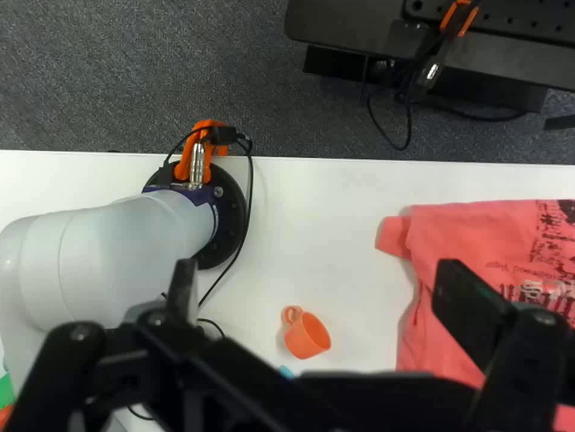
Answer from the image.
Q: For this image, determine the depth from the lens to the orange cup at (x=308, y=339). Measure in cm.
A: 58 cm
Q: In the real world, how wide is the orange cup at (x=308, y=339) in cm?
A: 6 cm
